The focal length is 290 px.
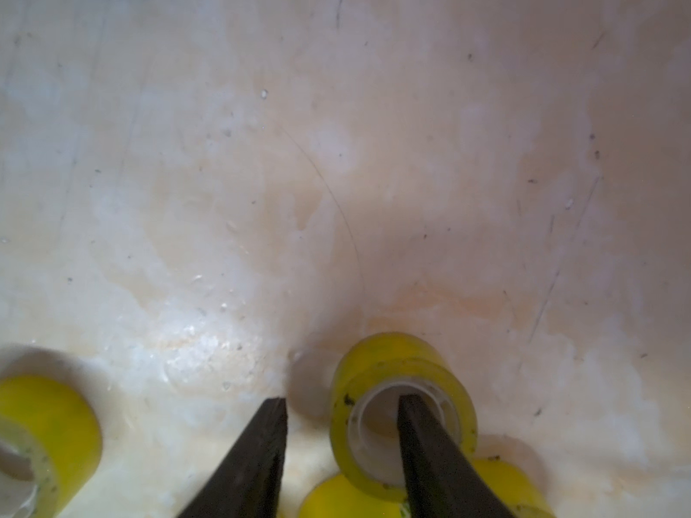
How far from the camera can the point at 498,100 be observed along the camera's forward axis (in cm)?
9.6

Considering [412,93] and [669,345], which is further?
[669,345]

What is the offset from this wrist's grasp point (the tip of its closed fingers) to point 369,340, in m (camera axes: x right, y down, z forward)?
(0.011, -0.023, 0.007)

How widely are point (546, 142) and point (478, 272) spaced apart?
46 mm

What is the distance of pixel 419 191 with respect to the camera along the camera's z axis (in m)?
0.10

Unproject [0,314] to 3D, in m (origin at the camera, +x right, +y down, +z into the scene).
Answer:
(-0.118, 0.018, 0.095)

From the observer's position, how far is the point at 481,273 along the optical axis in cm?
10.5

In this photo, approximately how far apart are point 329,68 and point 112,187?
78mm

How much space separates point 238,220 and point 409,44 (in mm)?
76

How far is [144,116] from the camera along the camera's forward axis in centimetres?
8.9

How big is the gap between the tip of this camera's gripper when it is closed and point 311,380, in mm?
17

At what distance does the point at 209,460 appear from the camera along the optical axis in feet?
0.36

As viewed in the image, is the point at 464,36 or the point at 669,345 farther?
the point at 669,345

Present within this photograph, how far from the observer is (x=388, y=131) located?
0.312 ft

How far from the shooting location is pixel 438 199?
0.10 metres

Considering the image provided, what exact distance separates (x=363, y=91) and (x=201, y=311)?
0.286ft

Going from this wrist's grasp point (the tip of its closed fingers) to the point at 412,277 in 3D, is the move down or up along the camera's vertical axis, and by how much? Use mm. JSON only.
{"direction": "up", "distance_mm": 44}

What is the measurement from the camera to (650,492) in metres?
0.12

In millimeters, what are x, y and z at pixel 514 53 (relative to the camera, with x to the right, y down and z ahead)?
(54, -61, 94)

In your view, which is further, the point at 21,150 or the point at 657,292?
the point at 657,292

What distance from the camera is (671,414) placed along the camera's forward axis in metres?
0.12

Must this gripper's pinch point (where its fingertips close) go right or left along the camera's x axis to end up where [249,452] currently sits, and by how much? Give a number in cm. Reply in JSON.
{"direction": "left", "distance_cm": 2.1}

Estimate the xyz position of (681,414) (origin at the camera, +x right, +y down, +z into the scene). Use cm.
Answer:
(13.2, 5.7, 11.9)

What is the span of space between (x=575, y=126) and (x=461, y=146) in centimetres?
3.9

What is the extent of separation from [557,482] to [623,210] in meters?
0.10
